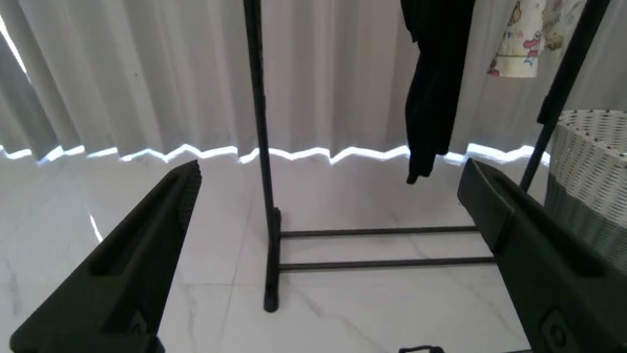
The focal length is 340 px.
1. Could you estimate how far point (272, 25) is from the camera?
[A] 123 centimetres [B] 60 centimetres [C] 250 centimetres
A
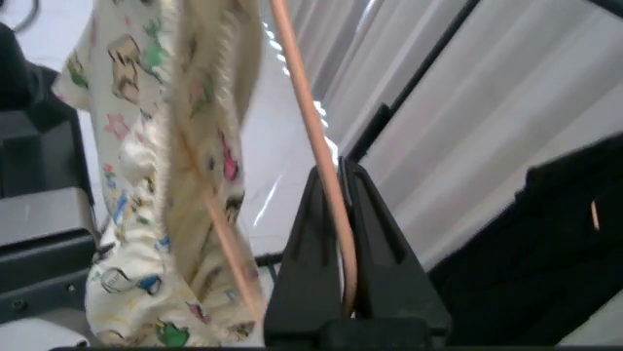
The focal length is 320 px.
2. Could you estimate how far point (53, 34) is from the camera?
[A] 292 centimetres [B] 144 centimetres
B
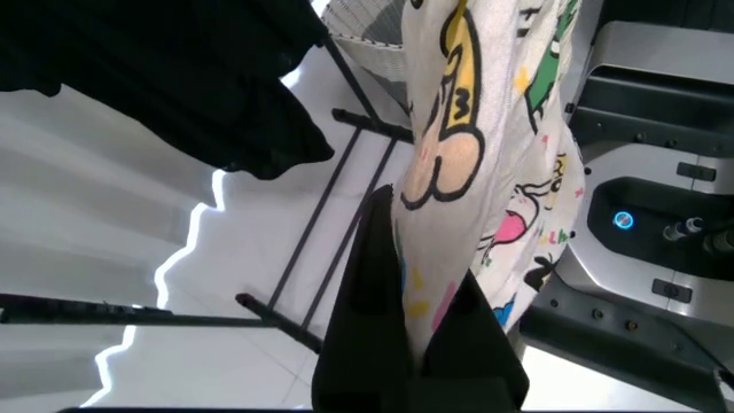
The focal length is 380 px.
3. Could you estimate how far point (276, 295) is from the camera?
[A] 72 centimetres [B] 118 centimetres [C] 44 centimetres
B
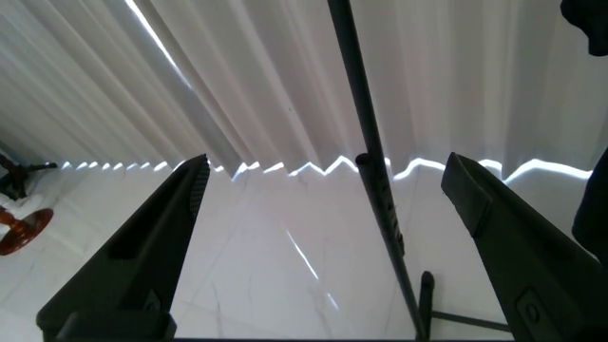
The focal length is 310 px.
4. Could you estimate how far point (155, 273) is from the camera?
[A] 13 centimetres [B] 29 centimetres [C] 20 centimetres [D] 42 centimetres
A
